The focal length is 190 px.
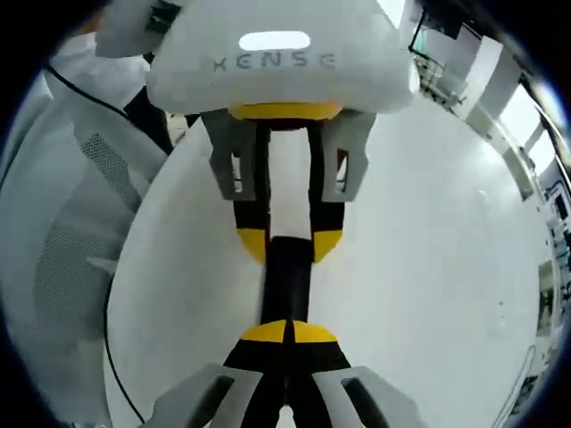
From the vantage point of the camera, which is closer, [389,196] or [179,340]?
[179,340]

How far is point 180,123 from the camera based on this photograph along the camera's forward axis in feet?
3.25

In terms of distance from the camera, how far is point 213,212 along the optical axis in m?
0.19

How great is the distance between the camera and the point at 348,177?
104 millimetres

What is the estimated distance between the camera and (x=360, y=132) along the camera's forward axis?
0.08 m

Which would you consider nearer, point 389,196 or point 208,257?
point 208,257

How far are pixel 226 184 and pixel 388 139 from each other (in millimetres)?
279

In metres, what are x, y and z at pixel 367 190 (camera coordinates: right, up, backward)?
(0.096, 0.045, -0.208)

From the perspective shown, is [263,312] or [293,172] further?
[293,172]

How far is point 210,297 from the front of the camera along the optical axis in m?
0.15

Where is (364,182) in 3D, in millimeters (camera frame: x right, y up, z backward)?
(95, 56, -213)

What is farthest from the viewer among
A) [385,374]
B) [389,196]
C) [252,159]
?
[389,196]

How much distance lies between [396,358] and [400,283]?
0.08 metres

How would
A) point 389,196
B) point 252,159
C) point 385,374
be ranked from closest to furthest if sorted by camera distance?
point 252,159 < point 385,374 < point 389,196

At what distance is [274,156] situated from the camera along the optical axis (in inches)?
8.71

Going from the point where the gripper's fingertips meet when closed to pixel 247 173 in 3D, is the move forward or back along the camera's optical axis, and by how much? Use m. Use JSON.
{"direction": "back", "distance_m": 0.023}

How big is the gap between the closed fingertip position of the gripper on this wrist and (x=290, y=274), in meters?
0.03

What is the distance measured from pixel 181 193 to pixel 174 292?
0.11 meters

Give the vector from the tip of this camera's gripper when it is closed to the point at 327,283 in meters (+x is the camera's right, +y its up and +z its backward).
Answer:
(0.026, 0.005, -0.037)

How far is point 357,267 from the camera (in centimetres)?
17.1

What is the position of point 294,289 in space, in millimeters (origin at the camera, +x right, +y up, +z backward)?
(6, -50, -148)

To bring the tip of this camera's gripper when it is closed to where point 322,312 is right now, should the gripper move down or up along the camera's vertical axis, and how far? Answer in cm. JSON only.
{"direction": "down", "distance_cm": 2.0}

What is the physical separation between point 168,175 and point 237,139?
17.6cm

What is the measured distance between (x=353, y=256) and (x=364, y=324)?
0.07 meters

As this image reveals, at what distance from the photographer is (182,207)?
18.9 centimetres

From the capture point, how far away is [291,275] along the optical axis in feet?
0.50

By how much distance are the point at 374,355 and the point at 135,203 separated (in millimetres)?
333
